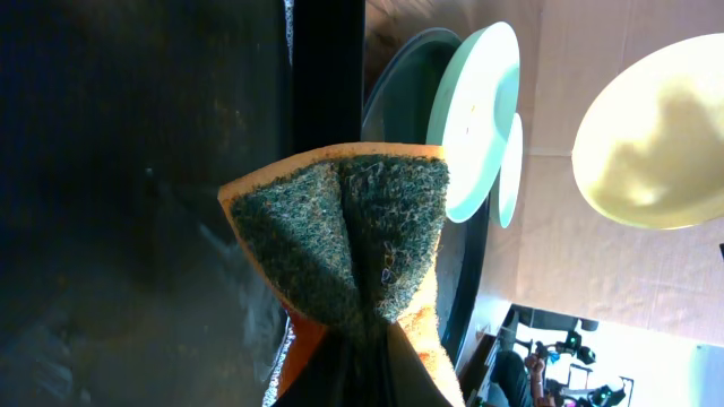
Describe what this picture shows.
A dark gripper holds a folded green and orange scrubbing pad over a dark surface, with pale round dishes to the right and a brightly lit area at the lower right.

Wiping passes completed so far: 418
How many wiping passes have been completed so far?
418 wiping passes

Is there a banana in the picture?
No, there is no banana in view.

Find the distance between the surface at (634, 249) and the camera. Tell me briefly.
The camera is 85.2 cm from the surface at (634, 249).

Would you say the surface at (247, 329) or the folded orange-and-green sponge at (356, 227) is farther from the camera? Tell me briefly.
That would be the surface at (247, 329).

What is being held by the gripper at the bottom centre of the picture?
A folded scouring sponge or cloth

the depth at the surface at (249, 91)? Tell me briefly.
The depth is 14.9 cm.

